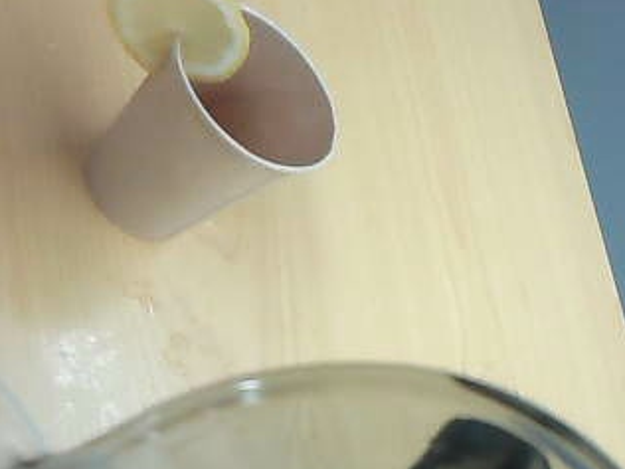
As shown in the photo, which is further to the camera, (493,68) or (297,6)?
(493,68)

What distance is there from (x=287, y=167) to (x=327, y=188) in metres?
0.130

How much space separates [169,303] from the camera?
0.415m

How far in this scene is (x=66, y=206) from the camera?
404 millimetres

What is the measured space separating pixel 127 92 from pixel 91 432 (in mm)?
169

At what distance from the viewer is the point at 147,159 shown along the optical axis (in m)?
0.378

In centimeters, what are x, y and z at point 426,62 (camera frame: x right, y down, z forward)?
(8.0, -12.1, 64.5)

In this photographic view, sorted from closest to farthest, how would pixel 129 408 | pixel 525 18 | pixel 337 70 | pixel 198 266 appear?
pixel 129 408, pixel 198 266, pixel 337 70, pixel 525 18

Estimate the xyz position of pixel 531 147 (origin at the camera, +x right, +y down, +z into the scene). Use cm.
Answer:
(17.0, -6.9, 69.8)

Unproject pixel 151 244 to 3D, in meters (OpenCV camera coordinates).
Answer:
(-0.072, 0.005, 0.424)

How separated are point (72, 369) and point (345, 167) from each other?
0.220 metres

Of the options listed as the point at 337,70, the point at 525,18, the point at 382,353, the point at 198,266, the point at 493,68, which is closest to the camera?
the point at 198,266

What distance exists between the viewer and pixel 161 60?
0.360 m

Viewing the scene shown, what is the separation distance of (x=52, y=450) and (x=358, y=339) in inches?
7.08

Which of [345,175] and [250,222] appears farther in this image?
[345,175]

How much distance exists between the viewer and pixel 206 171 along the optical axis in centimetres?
36.6

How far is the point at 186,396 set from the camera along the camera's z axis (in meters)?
0.392

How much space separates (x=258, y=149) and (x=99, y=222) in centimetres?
7.5

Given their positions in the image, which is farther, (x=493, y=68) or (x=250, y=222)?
(x=493, y=68)

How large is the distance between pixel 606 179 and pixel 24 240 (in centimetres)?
49.4

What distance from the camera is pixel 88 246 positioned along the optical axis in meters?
0.402

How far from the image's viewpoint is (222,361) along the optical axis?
420 millimetres

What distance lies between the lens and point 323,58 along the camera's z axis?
1.861 ft
